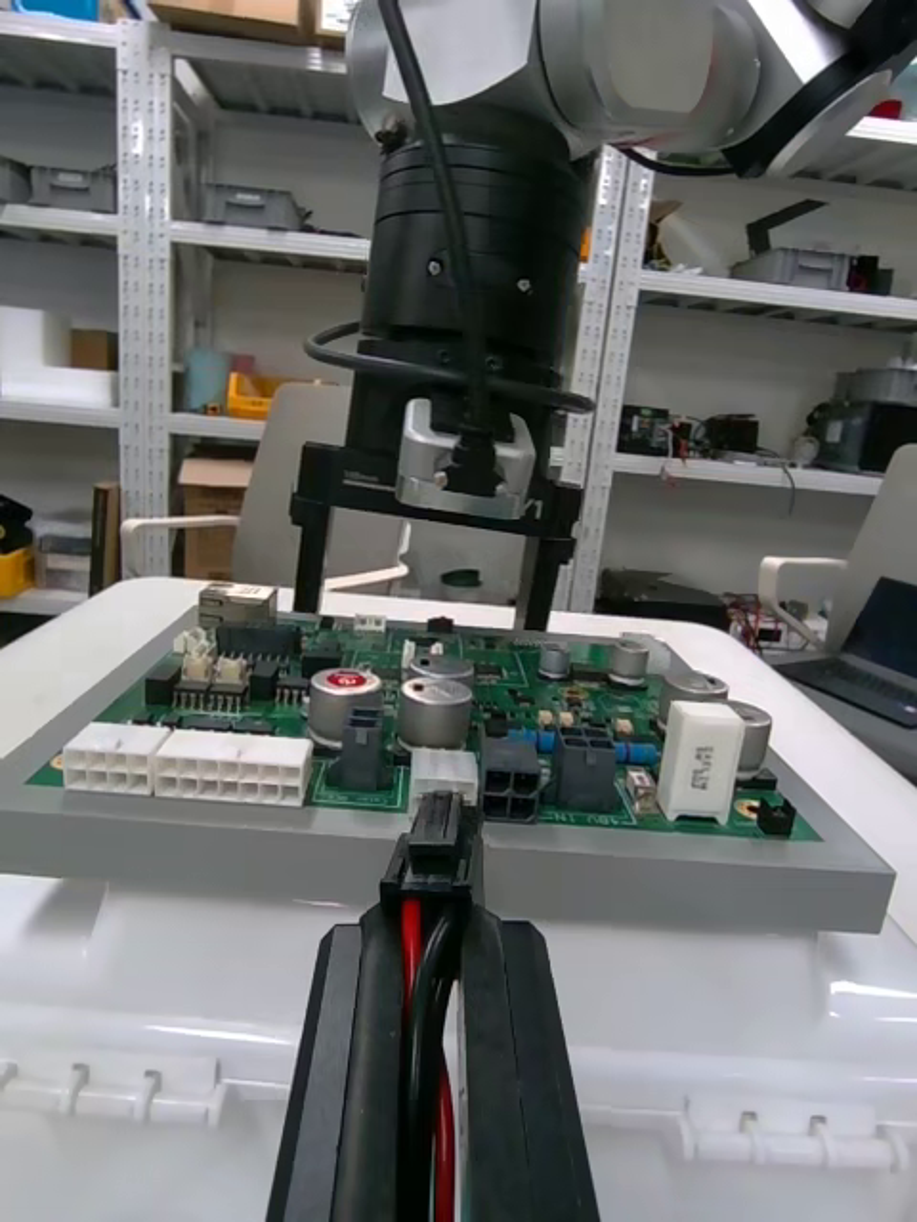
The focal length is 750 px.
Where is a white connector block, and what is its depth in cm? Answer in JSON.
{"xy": [100, 757], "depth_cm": 16.1}
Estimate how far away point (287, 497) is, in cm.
143.7
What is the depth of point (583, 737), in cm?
17.7
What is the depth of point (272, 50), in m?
2.110
